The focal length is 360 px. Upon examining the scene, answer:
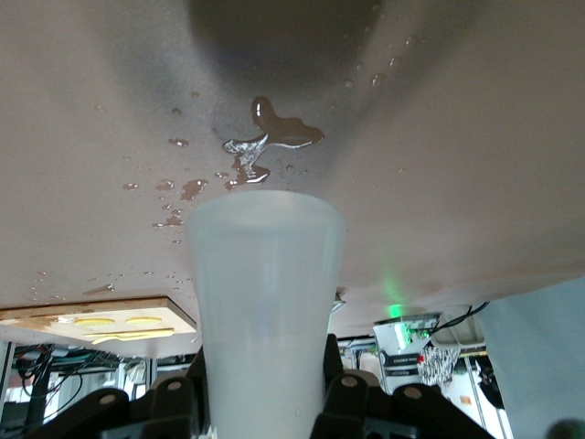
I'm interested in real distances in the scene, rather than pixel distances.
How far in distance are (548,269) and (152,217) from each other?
28.13 inches

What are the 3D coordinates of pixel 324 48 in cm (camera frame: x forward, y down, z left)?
(14.5, -7.1, -1.2)

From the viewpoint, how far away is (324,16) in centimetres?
13.2

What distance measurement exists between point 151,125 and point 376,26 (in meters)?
0.115

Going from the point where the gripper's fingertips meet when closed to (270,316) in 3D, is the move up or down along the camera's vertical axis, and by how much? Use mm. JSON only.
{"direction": "up", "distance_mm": 27}

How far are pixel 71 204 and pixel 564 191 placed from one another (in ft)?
1.331

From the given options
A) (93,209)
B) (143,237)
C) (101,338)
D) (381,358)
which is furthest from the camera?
(381,358)

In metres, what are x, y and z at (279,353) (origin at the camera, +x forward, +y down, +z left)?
(0.121, 0.046, 0.005)

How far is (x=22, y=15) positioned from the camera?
0.392 feet

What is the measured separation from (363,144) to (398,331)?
1.140 metres

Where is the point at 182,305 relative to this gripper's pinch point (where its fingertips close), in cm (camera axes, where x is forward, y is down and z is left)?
(45.4, 8.9, 18.6)

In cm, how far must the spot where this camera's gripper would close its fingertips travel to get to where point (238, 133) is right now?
11.2

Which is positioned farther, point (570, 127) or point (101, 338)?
point (101, 338)

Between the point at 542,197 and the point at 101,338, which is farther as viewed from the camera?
the point at 101,338

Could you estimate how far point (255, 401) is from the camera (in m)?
0.119

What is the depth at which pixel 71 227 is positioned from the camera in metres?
0.279

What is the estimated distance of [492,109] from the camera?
194 millimetres

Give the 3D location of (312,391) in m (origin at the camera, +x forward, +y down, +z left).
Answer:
(0.125, 0.060, -0.006)

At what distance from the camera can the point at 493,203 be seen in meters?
0.325

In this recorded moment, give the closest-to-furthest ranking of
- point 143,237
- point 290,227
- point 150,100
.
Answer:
1. point 290,227
2. point 150,100
3. point 143,237

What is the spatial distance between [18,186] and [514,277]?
0.792m

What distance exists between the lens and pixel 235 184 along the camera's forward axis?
0.796 feet

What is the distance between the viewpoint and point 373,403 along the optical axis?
0.109 m

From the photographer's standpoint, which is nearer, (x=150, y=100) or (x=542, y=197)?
(x=150, y=100)

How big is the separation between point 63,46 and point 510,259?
0.610m

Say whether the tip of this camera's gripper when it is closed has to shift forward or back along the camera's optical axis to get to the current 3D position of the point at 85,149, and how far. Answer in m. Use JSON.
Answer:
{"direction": "forward", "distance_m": 0.026}

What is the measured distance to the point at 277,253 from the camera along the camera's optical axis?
124 mm
